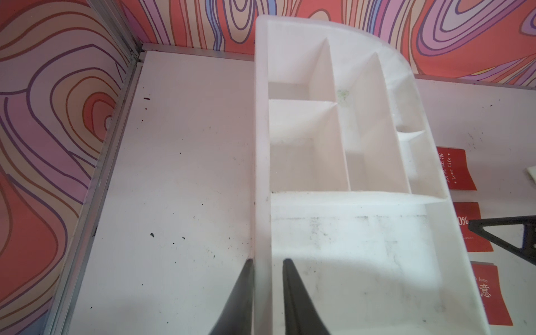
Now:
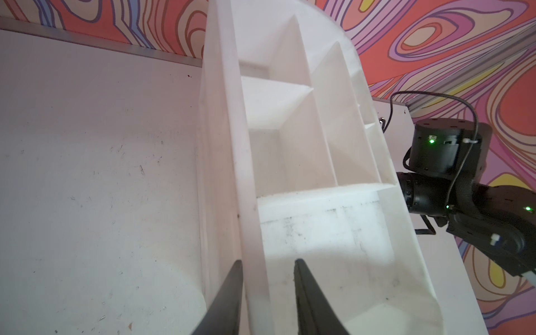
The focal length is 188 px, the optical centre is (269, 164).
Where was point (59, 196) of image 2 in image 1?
[227, 156]
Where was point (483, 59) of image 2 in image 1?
out of view
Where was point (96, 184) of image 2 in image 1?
[246, 151]
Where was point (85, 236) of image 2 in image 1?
[241, 183]
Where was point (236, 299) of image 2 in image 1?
on the gripper
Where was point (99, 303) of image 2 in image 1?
[250, 228]
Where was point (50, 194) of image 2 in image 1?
[223, 154]
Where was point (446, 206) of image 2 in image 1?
moved
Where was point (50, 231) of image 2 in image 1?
[224, 176]
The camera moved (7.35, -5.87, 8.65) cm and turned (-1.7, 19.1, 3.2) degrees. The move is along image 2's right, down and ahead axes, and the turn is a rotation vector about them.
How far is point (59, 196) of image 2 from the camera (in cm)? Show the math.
In image 1: (227, 156)
Lens distortion: small
Corrected for the turn = (227, 156) rotated by (1.7, -19.1, -3.2) degrees = (152, 153)
Shift in x = 152 − 59 = 93 px
Pixels from centre = 152 − 269 = -117 px
Depth = (focal length × move right − pixels from centre × move ahead) ÷ shift = (188 × 7.35 − (-117) × 8.65) ÷ 93 = (1381.8 − (-1012.05)) ÷ 93 = 2393.85 ÷ 93 = 25.7 cm
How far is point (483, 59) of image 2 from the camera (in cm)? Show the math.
In image 1: out of view, so can't triangulate
Depth by eye ≈ 54.1 cm
